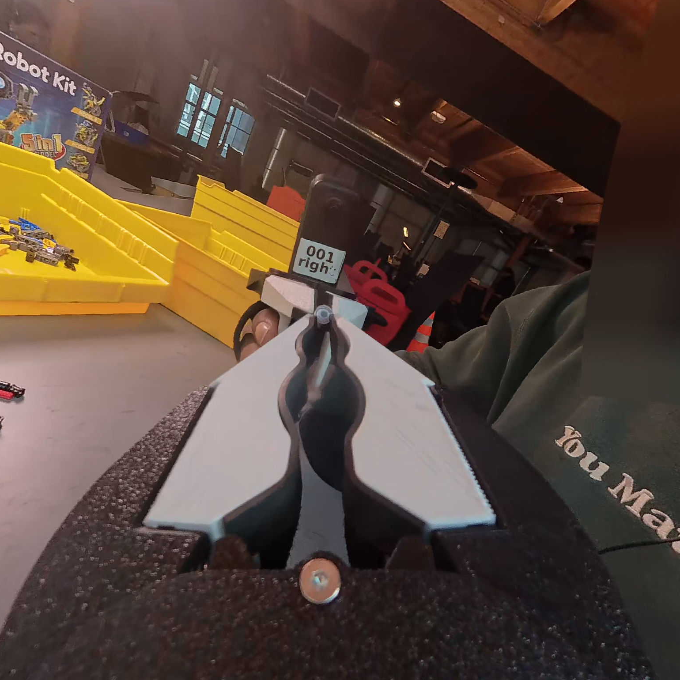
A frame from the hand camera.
Input: Camera-to-surface at (236, 5) range? I need it in m. Answer in JSON.
Output: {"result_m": 3.957}
Input: depth check: the surface at (529, 293) vs the surface at (275, 66), which is farther
Answer in JSON.
Output: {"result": "surface at (275, 66)"}
Input: From the camera, how far is the surface at (222, 323)? I need it in m. Answer in JSON.
Output: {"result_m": 0.472}
Input: What's the distance to the surface at (82, 222) from the camera position? I need it in m. Answer in JSON.
Output: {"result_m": 0.489}
Input: How far away does the surface at (394, 499) sit from the point where this was shot? I need it in m. Answer in JSON.
Output: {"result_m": 0.067}
Input: what is distance of the surface at (579, 1) to the camera
I need it in m. Answer in JSON.
Output: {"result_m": 3.211}
Input: Using depth, how far is the surface at (529, 293) from the surface at (82, 222)? I need it in m. Answer in JSON.
Output: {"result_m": 0.579}
Input: How far is it from the surface at (236, 5) over to the surface at (394, 499)? I need it in m. Answer in JSON.
Output: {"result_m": 5.415}
